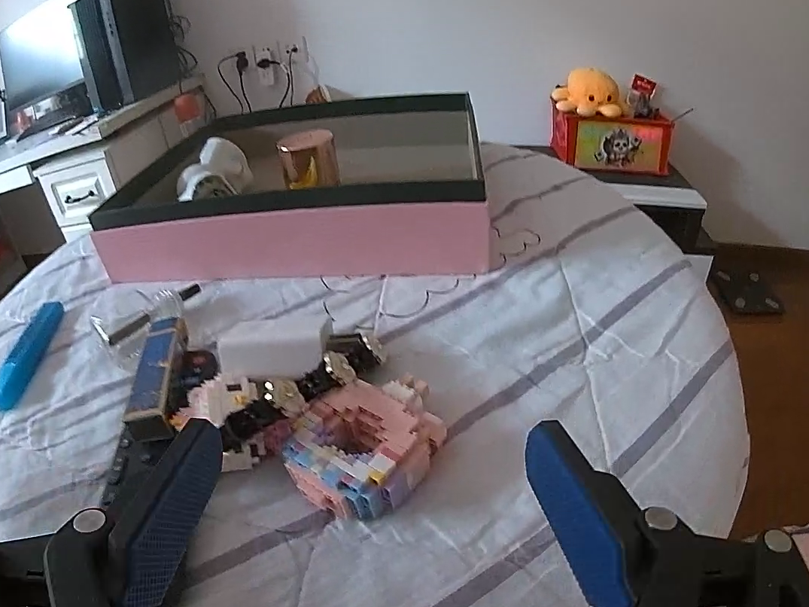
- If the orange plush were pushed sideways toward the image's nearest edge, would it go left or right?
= right
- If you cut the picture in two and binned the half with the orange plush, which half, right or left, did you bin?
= right
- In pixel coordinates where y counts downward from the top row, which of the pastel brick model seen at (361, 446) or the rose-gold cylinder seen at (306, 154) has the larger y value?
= the pastel brick model
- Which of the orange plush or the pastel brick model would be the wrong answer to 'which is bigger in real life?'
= the pastel brick model
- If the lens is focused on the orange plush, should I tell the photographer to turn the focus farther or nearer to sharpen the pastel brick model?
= nearer
